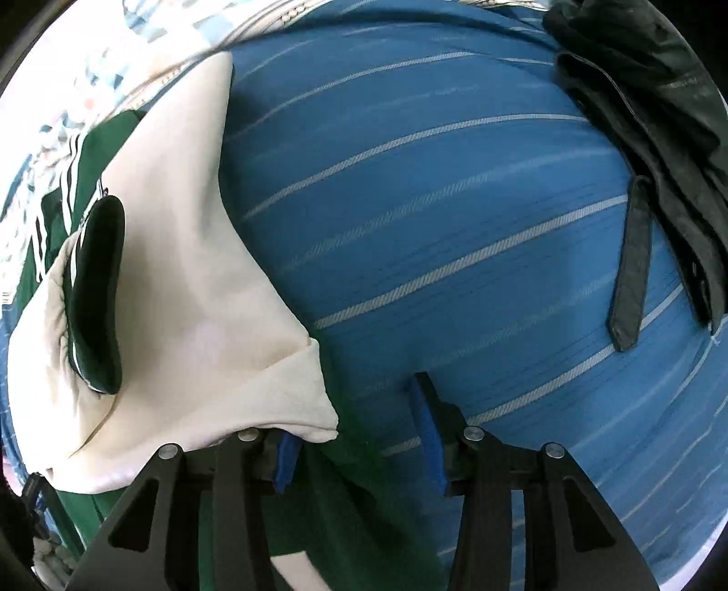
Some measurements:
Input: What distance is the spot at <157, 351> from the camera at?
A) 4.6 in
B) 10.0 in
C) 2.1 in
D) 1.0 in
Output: A
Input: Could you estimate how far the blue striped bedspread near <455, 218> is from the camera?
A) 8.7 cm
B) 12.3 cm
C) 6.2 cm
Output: B
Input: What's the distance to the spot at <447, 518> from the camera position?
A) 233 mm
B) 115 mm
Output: B
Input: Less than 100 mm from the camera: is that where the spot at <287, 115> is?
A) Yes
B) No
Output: B
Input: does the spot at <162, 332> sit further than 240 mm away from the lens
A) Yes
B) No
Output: B
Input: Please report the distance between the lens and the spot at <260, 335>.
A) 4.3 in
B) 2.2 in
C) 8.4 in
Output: A
